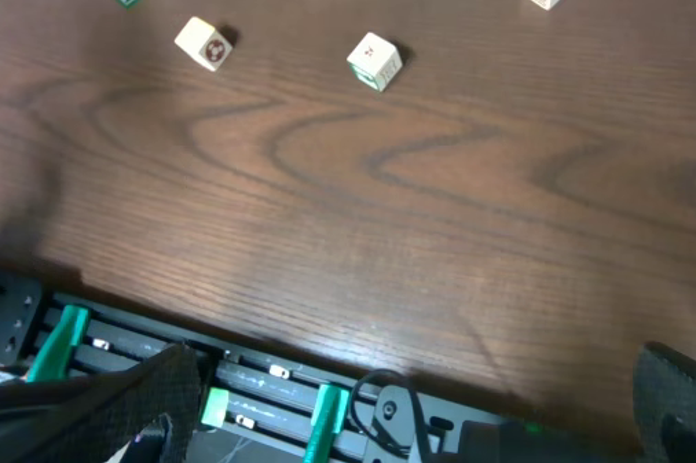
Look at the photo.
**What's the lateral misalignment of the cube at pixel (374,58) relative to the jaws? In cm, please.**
Left by 3.0 cm

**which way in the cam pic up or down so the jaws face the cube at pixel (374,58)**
Up

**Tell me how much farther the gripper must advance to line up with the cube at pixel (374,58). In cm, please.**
30.9 cm

